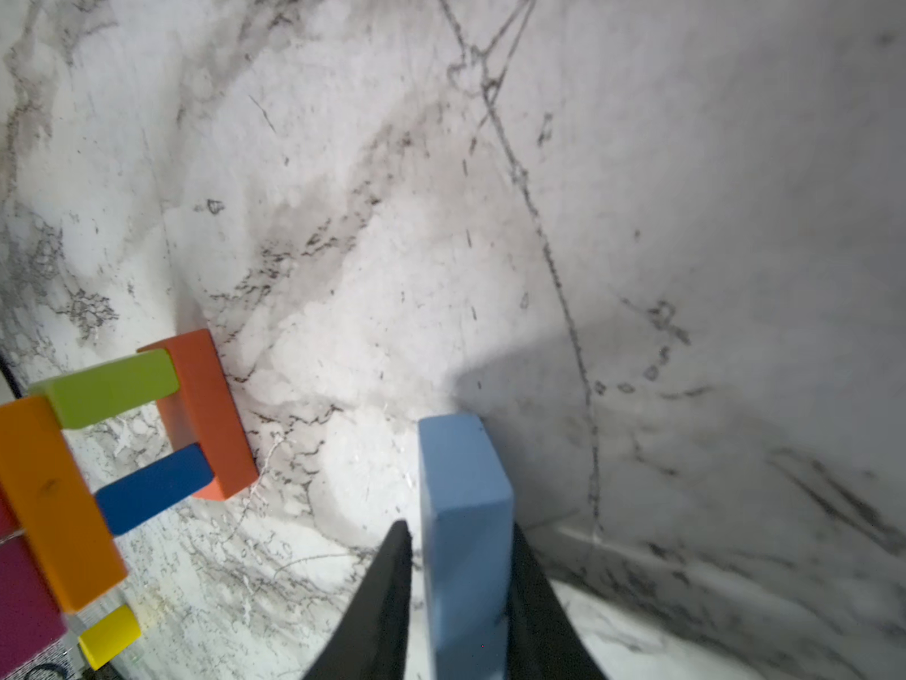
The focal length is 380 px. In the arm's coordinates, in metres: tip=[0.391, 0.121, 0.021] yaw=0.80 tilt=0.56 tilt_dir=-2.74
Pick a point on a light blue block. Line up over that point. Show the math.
Light blue block: pixel (458, 465)
Where the gripper would land: (468, 520)
Gap right in the picture ≈ 0.007 m (as if seen from straight overhead; perspective puts the point's pixel left of the landing spot)
Gap up in the picture ≈ 0.027 m
Picture right, in the arm's axes = (cos(yaw), sin(yaw)) = (cos(0.80), sin(0.80)) = (0.697, 0.717)
Picture up, in the arm's axes = (-sin(yaw), cos(yaw)) = (-0.717, 0.697)
Move = gap right · picture right + gap up · picture up = 0.007 · (0.697, 0.717) + 0.027 · (-0.717, 0.697) = (-0.014, 0.024) m
Goal = tip + move = (0.391, 0.121) + (-0.014, 0.024) = (0.377, 0.145) m
Distance to move = √((-0.014)² + 0.024²) = 0.028 m
Already lined up (within 0.02 m)? 0.028 ≥ 0.02, so no
